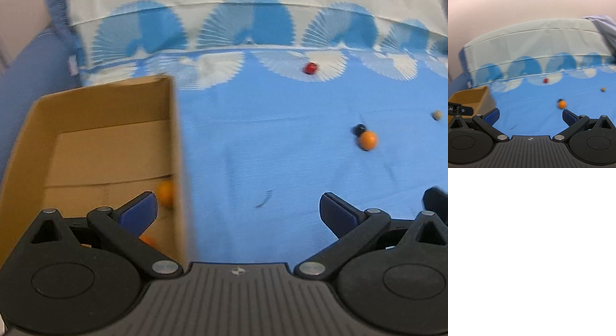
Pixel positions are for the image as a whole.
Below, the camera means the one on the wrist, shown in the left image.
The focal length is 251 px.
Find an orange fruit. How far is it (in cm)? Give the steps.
Location: (165, 193)
Endpoints: (165, 180), (165, 208)
Size in pixels = 208 - 180 = 28 px
True size: about 4.1 cm
Distance from the camera = focal length * true size / size in pixels = 251 * 4.1 / 28 = 36.8 cm
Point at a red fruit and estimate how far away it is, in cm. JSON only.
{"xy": [311, 68], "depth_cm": 60.4}
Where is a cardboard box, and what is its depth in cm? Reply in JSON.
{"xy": [89, 111], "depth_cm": 41.4}
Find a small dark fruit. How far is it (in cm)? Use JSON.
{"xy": [359, 129], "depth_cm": 48.3}
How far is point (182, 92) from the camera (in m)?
0.563
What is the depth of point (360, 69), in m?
0.641
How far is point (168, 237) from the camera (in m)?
0.325
